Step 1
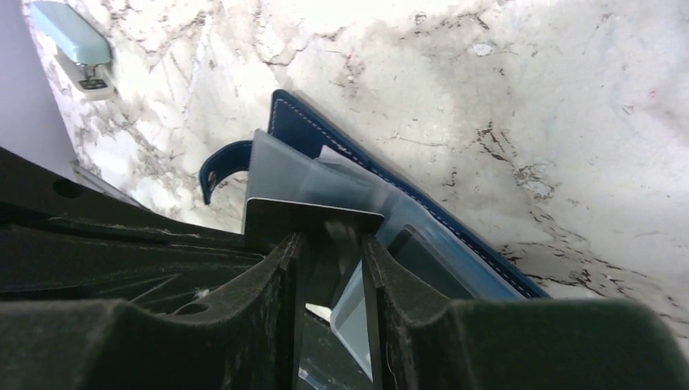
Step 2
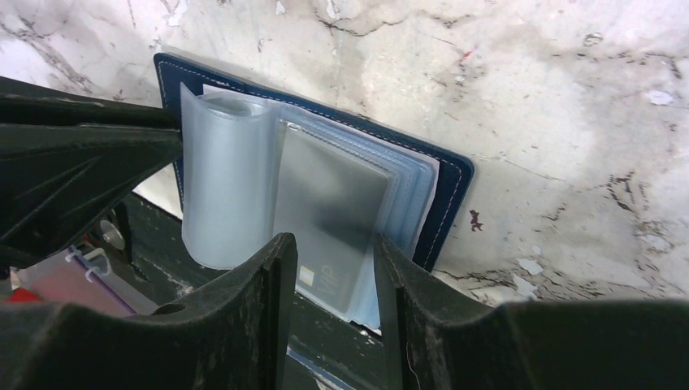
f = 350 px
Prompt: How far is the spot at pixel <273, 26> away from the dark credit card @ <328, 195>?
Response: Approximately 2.9 inches.

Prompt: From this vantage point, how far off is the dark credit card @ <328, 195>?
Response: 6.3 inches or so.

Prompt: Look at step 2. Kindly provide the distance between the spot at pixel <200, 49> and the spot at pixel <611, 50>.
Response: Best guess: 6.3 inches.

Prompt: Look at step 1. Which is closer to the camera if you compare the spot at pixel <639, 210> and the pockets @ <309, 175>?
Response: The spot at pixel <639, 210> sits closer.

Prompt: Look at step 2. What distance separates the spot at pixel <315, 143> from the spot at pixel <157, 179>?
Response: I get 5.7 inches.

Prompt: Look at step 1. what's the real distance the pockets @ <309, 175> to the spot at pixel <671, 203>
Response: 4.6 inches or so.

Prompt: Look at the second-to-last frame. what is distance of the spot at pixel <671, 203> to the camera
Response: About 3.4 inches from the camera.

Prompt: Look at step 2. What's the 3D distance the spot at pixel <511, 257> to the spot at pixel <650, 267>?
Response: It's about 1.6 inches.

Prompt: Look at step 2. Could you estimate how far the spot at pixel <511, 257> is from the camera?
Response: The depth is 5.3 inches.

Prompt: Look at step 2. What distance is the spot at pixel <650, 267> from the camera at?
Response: Around 4.4 inches.

